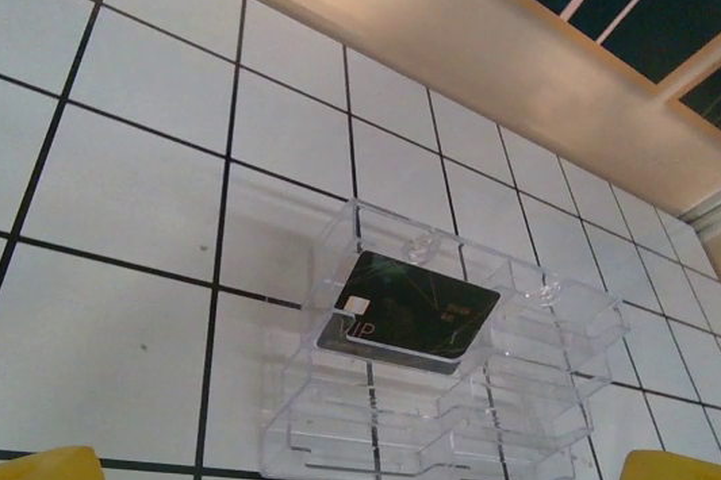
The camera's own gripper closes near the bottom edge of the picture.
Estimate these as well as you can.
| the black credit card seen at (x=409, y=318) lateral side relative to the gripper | Right. |
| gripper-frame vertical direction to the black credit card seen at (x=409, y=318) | Down. |
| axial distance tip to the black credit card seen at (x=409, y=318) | 15.8 centimetres. |
